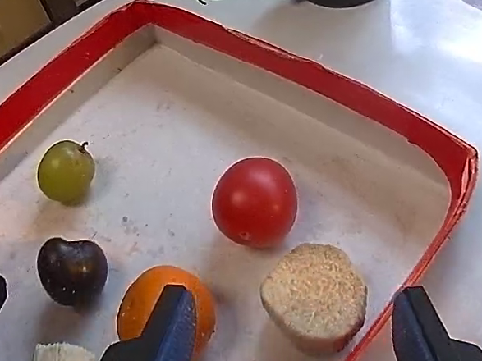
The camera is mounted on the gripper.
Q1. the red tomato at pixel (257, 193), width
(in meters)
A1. 0.031

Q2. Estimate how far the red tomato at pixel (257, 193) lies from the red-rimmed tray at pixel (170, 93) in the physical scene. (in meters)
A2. 0.104

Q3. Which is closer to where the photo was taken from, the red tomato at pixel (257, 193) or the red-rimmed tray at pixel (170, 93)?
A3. red tomato

